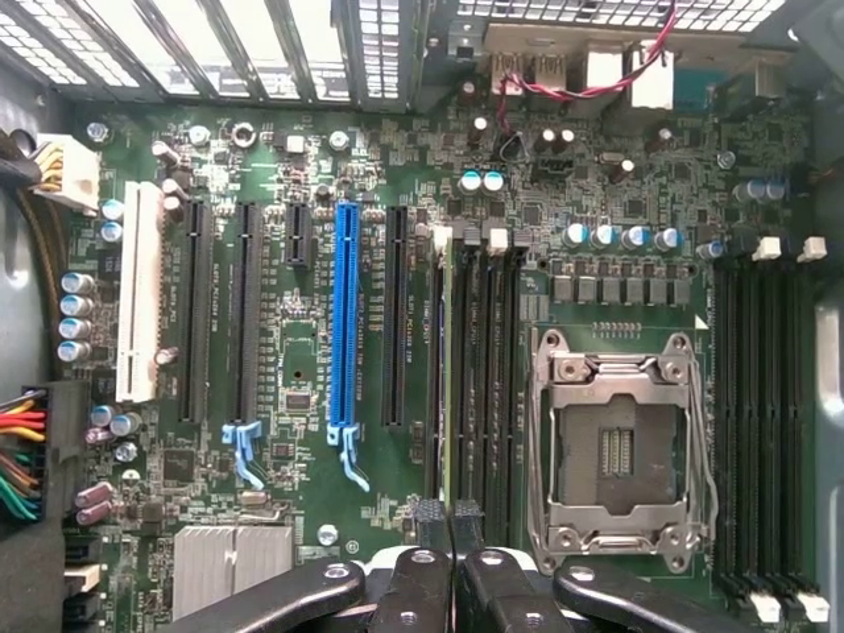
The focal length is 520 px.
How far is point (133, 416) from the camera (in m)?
0.211
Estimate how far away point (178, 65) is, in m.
0.189
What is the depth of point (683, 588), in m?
0.223
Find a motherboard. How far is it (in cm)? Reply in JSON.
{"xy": [364, 317], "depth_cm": 22.0}
